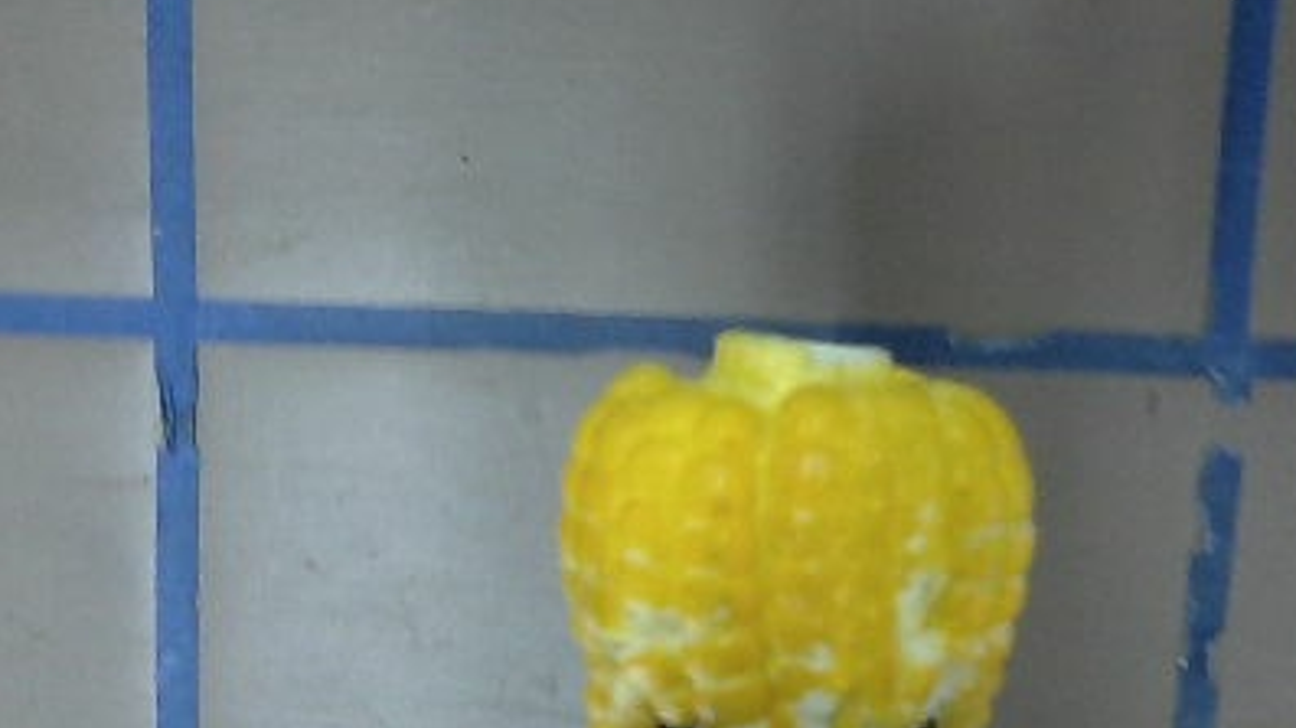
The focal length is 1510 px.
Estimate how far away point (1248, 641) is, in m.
0.350
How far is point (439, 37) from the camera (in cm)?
33.6
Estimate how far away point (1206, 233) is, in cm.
33.8
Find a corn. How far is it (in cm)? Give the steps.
Pixel: (801, 540)
Edges: (590, 665), (987, 719)
Span in the image = sqrt((987 - 590)**2 + (719 - 665)**2) = 401 px
Real span ~ 4.0 cm
Distance from the camera = focal length * real span / span in the image = 1510 * 4.0 / 401 = 15.1 cm
